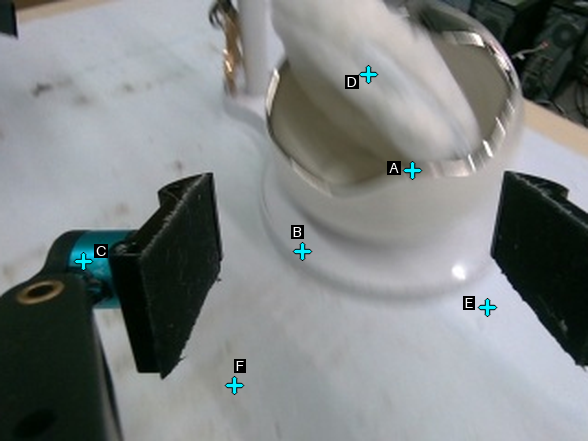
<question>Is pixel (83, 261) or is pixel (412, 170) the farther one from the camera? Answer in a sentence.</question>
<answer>Pixel (412, 170) is further.</answer>
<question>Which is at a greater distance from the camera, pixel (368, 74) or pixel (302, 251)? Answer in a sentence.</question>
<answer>Pixel (302, 251) is further.</answer>
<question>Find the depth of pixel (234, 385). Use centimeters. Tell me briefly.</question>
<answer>Around 19.6 centimetres.</answer>
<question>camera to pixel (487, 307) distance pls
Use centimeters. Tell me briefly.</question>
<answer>About 21.8 centimetres.</answer>
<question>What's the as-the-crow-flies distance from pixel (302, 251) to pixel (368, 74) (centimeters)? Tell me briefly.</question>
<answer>Just about 11.0 centimetres.</answer>
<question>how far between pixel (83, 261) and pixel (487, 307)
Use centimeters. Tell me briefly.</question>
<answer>Around 20.8 centimetres.</answer>
